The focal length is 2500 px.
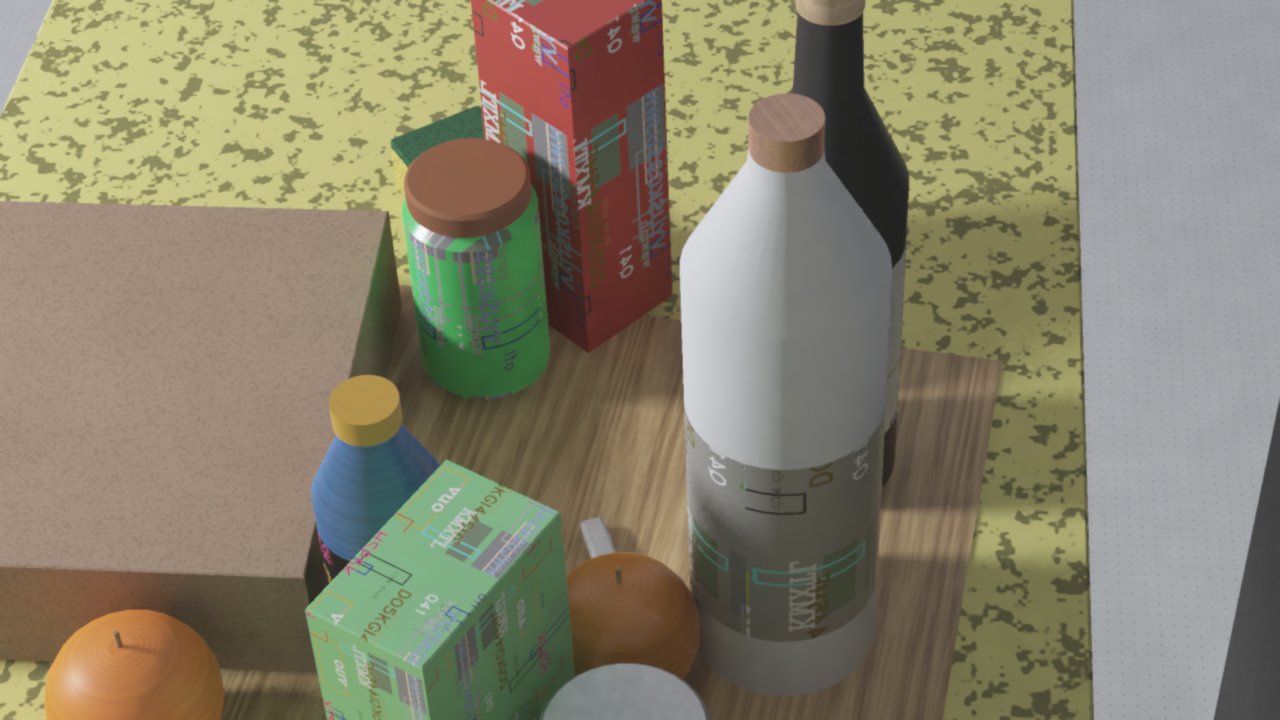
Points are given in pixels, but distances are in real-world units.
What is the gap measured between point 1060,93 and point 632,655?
0.526 meters

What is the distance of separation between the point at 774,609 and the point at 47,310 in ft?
1.360

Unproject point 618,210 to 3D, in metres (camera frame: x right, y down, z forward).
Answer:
(-0.011, -0.077, 1.289)

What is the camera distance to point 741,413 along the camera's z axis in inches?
41.03

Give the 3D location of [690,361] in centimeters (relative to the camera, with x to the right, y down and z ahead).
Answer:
(2.1, 0.1, 105.2)

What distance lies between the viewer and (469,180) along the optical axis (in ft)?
4.071

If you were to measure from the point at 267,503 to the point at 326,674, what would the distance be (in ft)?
0.531

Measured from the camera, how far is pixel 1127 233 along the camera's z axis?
2.715m

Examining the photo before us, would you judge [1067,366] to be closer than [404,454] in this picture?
No

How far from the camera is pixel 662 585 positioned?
113.7 cm

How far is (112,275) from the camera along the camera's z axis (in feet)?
4.228

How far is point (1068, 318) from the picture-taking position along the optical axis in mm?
1344

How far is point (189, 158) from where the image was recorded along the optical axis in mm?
1467

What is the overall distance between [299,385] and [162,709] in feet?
0.639

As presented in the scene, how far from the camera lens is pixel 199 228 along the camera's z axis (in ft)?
4.307

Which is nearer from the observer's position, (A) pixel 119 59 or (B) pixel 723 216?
(B) pixel 723 216

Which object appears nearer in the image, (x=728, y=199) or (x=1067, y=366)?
(x=728, y=199)

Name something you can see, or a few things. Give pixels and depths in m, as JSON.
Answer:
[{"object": "plug", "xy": [597, 537], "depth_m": 1.231}, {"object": "jar", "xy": [476, 268], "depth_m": 1.241}]
